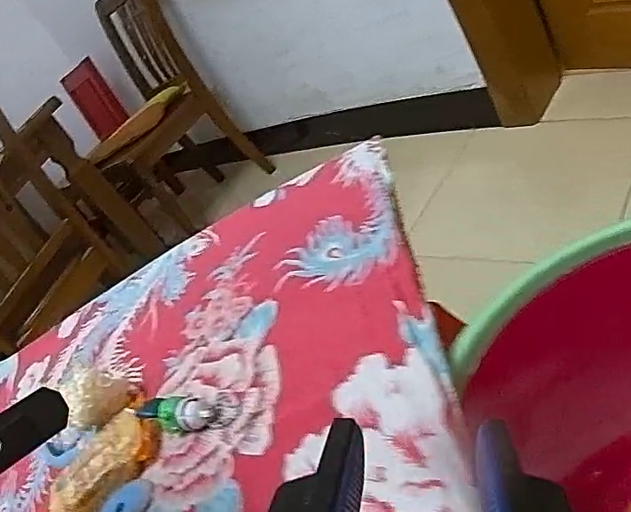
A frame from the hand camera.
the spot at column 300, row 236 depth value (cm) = 39.2
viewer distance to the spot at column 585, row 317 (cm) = 28.4
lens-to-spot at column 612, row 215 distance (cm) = 96.7
